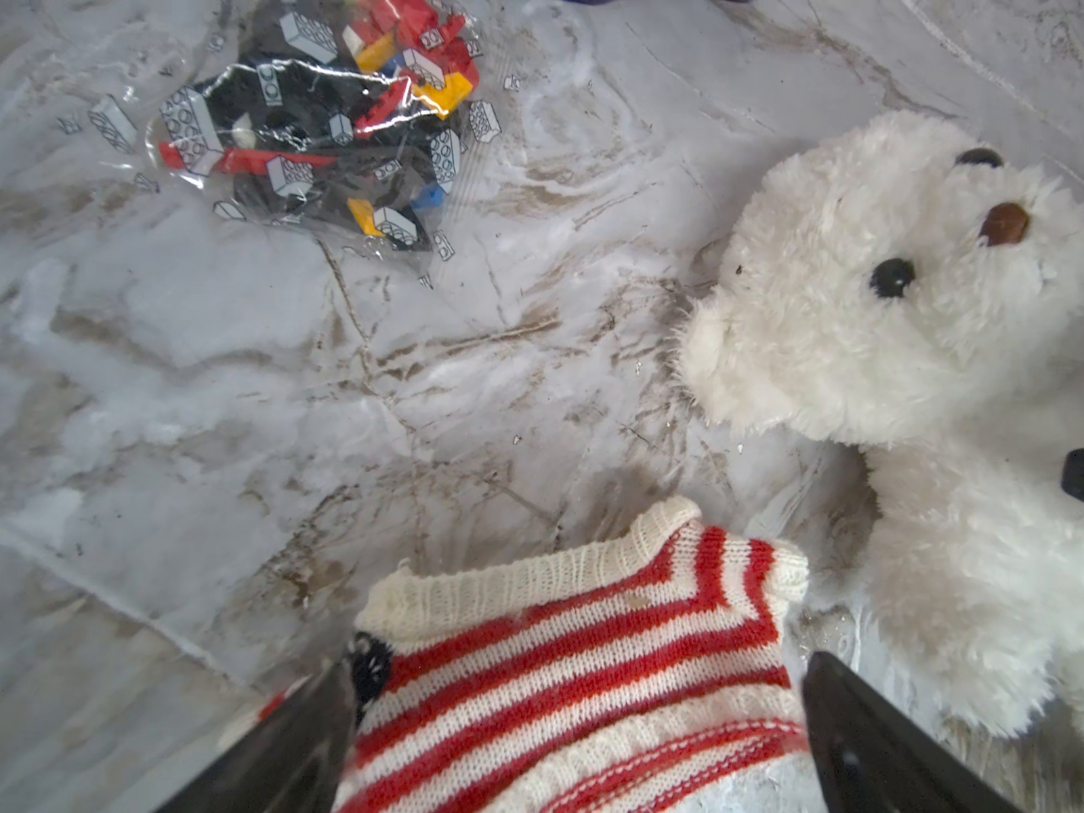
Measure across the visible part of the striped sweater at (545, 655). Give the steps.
True size ≈ 13.5 cm
Endpoints: (384, 656), (780, 654)
Size in pixels = sqrt((780 - 384)^2 + (656 - 654)^2) = 396 px
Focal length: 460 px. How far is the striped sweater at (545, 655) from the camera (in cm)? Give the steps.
Depth = focal length * true size / size in pixels = 460 * 13.5 / 396 = 15.7 cm
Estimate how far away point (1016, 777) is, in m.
0.208
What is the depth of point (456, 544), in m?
0.175
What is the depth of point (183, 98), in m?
0.151
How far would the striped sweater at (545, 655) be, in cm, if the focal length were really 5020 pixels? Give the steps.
Depth = focal length * true size / size in pixels = 5020 * 13.5 / 396 = 171.1 cm
